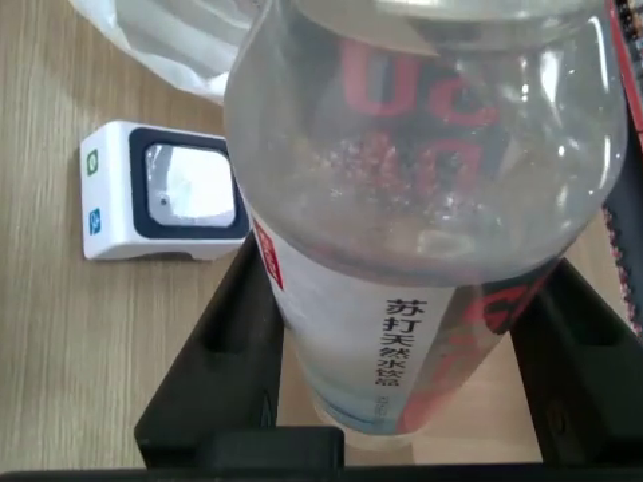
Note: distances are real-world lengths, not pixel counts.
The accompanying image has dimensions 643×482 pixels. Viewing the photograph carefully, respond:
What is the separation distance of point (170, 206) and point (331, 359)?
26.9 cm

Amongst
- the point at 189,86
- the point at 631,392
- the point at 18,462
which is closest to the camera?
the point at 631,392

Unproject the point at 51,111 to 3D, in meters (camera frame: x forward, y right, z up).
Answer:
(0.345, -0.203, 0.098)

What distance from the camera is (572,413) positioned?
0.07m

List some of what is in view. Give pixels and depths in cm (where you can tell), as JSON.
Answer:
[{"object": "bottle", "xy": [426, 229]}, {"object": "scanner", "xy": [165, 209], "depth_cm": 33.0}]

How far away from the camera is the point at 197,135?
35.8cm

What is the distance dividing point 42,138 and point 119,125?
0.211ft

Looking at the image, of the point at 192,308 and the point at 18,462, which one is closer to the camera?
the point at 18,462

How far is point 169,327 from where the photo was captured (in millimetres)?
374

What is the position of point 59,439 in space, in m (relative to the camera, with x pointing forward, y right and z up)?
(0.310, -0.177, -0.135)

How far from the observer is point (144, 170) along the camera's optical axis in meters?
0.33

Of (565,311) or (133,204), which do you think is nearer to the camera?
(565,311)

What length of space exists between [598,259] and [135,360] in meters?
0.41

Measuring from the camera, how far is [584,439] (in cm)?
6.9

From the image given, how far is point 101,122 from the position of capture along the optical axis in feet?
1.21

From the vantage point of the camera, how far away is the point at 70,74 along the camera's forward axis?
1.180 ft

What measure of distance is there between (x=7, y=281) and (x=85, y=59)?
18.7 centimetres

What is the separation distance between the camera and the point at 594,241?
0.40m
